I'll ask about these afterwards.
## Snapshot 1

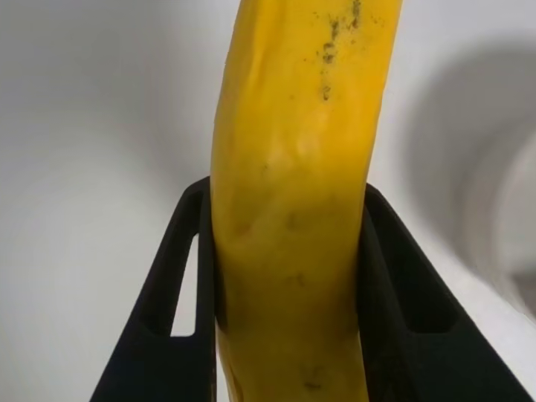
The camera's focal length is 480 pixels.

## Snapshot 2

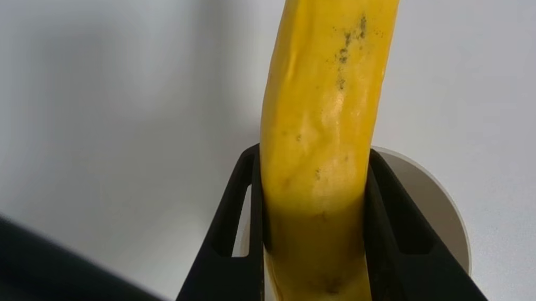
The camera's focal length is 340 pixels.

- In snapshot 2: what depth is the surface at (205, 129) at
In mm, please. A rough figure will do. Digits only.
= 235
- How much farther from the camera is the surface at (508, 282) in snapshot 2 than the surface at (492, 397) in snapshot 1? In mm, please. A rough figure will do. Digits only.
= 147
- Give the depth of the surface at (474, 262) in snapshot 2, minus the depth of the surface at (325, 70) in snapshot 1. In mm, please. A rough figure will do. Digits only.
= 132
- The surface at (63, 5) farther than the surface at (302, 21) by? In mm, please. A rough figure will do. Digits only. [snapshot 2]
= 162
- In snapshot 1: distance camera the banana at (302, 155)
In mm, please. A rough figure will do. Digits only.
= 89
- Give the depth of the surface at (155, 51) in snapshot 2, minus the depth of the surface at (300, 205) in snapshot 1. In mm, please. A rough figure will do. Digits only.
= 152
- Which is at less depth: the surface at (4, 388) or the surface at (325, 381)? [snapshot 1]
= surface at (325, 381)
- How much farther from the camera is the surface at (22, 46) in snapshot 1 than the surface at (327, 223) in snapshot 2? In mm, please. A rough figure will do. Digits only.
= 155
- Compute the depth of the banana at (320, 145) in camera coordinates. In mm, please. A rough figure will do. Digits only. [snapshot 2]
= 91
